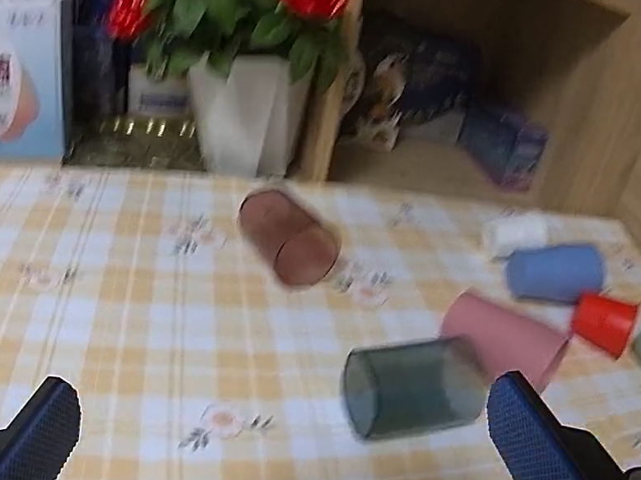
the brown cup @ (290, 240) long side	0.111m
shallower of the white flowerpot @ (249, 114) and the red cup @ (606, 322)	The red cup
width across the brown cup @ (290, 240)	0.062m
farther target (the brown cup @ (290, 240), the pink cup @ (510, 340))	The brown cup
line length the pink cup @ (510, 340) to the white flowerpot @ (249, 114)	0.402m
